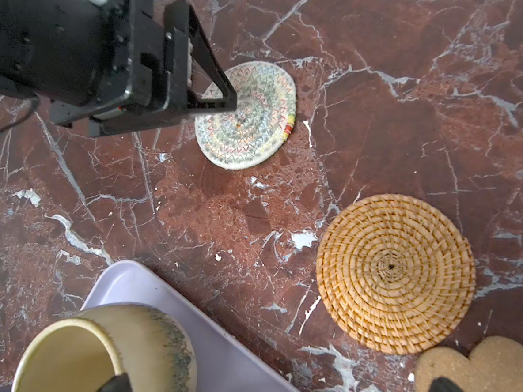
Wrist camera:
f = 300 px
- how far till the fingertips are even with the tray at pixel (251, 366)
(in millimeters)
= 98
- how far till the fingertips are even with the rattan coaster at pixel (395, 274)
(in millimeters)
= 115
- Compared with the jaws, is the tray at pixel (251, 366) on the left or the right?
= left
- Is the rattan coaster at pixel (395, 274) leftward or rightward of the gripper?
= right
